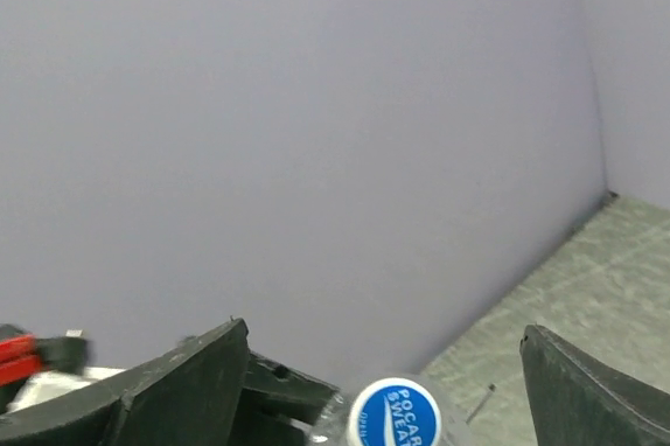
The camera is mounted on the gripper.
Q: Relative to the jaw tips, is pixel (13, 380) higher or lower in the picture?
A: Lower.
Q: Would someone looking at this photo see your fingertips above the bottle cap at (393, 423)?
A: Yes.
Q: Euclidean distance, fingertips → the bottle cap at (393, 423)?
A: About 3.0 centimetres.
